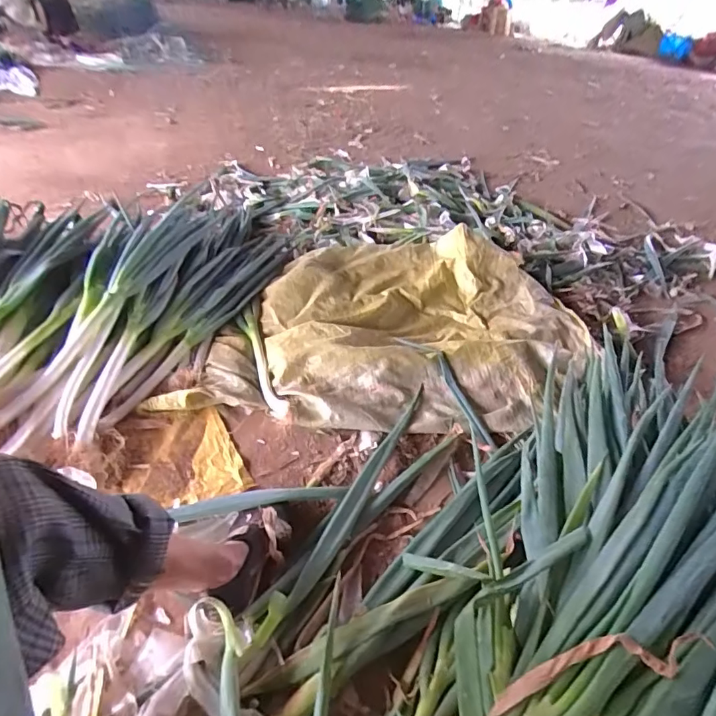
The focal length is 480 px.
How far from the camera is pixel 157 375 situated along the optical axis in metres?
1.075

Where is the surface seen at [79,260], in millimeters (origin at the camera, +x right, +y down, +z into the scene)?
(-689, -242, 1181)

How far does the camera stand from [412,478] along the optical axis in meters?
0.926

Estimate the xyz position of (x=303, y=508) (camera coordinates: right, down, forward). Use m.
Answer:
(-0.096, 0.269, 0.851)

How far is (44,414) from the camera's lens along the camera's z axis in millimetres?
905

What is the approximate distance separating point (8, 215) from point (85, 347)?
0.641 m

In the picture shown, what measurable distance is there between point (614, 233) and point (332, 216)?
108.9cm

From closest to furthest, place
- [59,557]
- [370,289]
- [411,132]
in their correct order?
1. [59,557]
2. [370,289]
3. [411,132]

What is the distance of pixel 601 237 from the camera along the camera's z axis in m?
1.753

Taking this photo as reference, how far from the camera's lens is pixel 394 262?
1496 mm

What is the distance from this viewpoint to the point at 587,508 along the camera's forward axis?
2.182 feet

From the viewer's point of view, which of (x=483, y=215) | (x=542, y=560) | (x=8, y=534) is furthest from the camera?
(x=483, y=215)

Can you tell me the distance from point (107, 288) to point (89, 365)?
232 mm

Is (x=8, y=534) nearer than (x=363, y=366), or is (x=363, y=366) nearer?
(x=8, y=534)

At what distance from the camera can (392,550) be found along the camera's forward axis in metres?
0.820

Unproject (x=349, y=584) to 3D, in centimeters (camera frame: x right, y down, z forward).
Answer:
(-1.4, 36.2, 76.2)

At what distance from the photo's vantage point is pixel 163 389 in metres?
1.044

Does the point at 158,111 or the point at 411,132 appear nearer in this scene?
the point at 158,111

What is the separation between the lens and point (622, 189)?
228.8 cm

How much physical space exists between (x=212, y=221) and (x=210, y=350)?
0.483 metres

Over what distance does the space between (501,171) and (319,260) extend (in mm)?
1376

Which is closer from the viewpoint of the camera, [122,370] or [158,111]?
[122,370]

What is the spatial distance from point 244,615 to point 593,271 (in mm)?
1407
